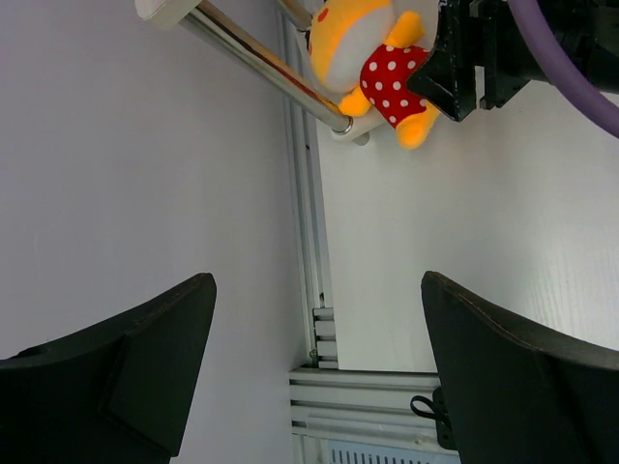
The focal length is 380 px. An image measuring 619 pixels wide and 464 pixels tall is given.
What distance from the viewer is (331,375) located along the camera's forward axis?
53.5 cm

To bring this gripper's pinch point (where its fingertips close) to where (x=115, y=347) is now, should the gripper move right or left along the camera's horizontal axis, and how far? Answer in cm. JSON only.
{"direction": "left", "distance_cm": 4.3}

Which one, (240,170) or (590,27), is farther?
(240,170)

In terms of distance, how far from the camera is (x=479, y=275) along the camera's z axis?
449 mm

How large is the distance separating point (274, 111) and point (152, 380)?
575 mm

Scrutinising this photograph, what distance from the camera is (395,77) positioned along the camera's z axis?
1.280 ft

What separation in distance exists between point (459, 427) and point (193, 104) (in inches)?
18.14

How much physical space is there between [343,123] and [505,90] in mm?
202

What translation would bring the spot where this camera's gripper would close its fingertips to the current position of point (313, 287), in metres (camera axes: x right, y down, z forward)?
(-0.002, 0.066, 0.434)

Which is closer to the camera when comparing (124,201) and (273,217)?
(124,201)

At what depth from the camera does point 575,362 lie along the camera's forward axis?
61mm

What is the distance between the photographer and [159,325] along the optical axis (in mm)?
98

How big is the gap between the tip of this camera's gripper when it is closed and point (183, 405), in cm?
6.3

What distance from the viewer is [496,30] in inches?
10.01

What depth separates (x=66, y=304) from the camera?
0.308 metres

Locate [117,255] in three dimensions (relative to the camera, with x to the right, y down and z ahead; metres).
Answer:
(-0.185, 0.022, 0.354)

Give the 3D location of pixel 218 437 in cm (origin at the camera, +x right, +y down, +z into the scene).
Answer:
(-11.0, 23.5, 42.9)

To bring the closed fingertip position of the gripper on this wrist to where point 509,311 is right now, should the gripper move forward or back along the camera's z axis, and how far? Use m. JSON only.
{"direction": "back", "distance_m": 0.049}

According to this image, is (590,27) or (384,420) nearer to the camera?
(590,27)

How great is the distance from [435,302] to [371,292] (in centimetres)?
38.9

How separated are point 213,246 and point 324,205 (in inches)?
6.99

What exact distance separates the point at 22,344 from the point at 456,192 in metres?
0.457

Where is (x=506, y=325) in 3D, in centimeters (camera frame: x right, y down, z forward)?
(4.6, 2.2, 9.0)

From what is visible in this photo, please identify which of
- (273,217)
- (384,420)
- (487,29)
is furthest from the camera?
(273,217)

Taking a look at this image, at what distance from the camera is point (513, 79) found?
0.962 ft

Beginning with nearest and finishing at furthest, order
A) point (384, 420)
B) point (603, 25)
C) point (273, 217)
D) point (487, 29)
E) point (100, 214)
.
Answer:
point (603, 25) → point (487, 29) → point (100, 214) → point (384, 420) → point (273, 217)

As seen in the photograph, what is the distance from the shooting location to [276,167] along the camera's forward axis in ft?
1.981
